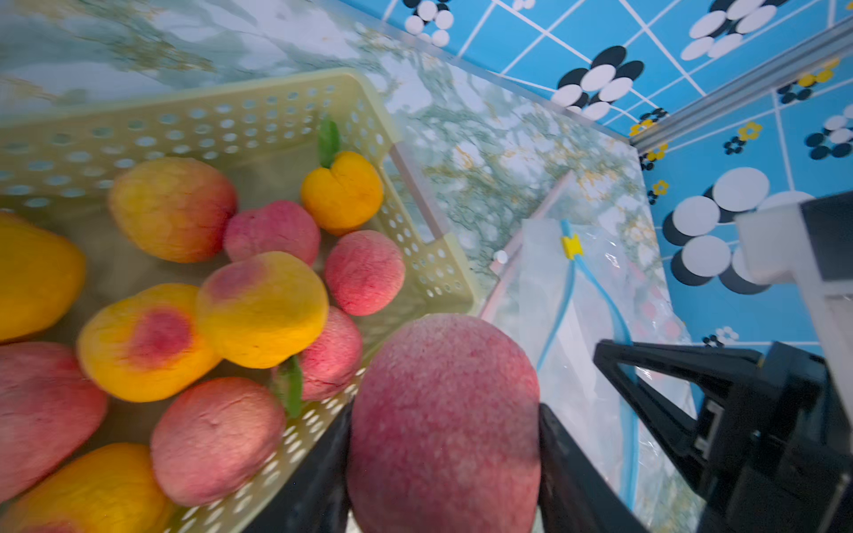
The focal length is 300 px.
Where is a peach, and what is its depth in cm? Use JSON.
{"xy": [143, 352], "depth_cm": 16.4}
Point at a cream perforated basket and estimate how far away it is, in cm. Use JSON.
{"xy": [244, 126], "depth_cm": 22.0}
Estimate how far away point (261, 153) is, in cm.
25.6
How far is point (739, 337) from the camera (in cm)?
56.8
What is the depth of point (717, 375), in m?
0.152
